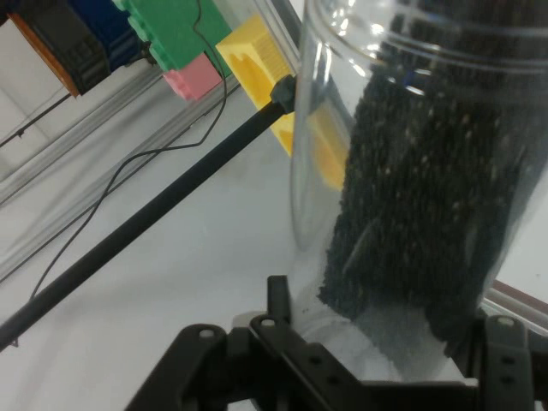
### what depth is the spot at pixel (x=152, y=214) at
Use millimeters. Answer in a sentence.
The depth is 561 mm.

### Which object, the spot at pixel (x=225, y=41) or the spot at pixel (x=269, y=21), has more distance to the camera? Answer in a sentence.
The spot at pixel (x=225, y=41) is further away.

### Am I right that the spot at pixel (x=249, y=184) is closer to the camera than the spot at pixel (x=50, y=32), or not? Reply YES or NO.
YES.

### Tell me how far it is between the spot at pixel (x=50, y=32) and the spot at pixel (x=247, y=247). Use millimeters. Tell me briefly.
About 1812 mm, straight-line.

### I need the actual distance from the spot at pixel (x=249, y=184) to the spot at pixel (x=152, y=214), not the on-screen one. Use millimeters. Tell me briefly.
Around 998 mm.

### What's the z-distance of the spot at pixel (x=247, y=247) from the camera? Use millimeters. Tell me briefly.
Close to 1304 mm.

### Tell me the distance from the viewpoint to the spot at pixel (x=206, y=318). Use millimeters. Answer in a sentence.
It's about 1170 mm away.

